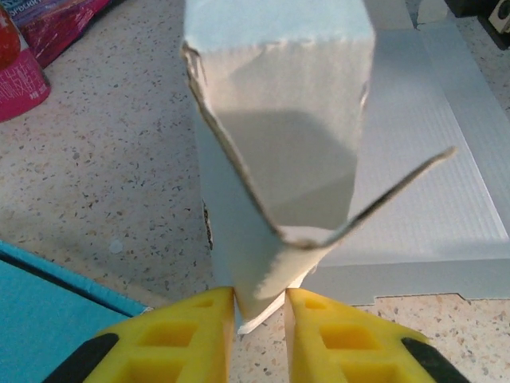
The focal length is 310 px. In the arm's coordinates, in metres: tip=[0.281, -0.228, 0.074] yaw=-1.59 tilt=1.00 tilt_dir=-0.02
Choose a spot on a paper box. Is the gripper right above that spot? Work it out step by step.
Paper box: at (279, 120)
Spot straight below the gripper: (259, 305)
Error right in the image ≈ 0.004 m
Error up in the image ≈ 0.020 m
Image right, in the arm's axes = (cos(yaw), sin(yaw)) = (cos(-1.59), sin(-1.59)) = (-0.019, -1.000)
Image up, in the arm's axes = (-sin(yaw), cos(yaw)) = (1.000, -0.019)
Move = error right · image right + error up · image up = 0.004 · (-0.019, -1.000) + 0.020 · (1.000, -0.019) = (0.020, -0.004) m
Target = tip + move = (0.281, -0.228) + (0.020, -0.004) = (0.301, -0.232) m
Distance to move = √(0.020² + (-0.004)²) = 0.02040 m
Lined up (within 0.02 m)? 0.02040 ≥ 0.02, so no
